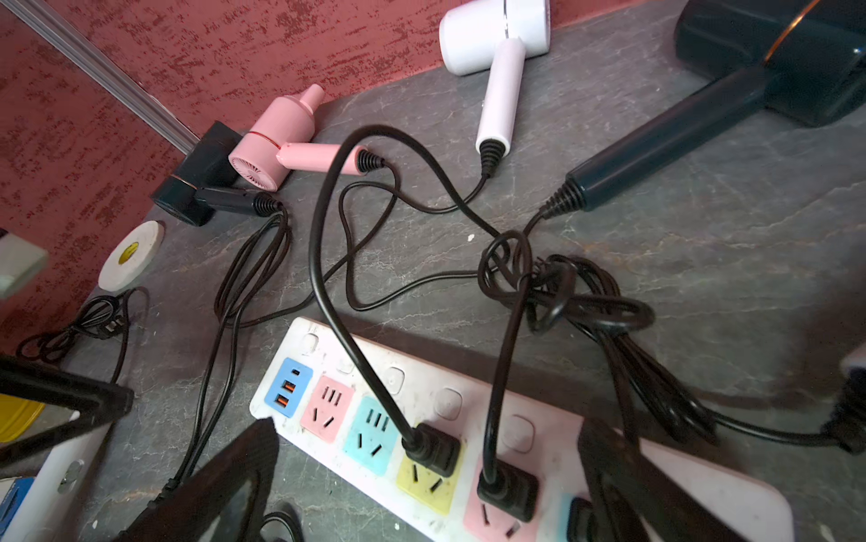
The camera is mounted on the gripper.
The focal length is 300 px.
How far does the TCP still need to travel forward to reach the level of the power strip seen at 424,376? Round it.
3 inches
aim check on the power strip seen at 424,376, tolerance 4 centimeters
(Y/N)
N
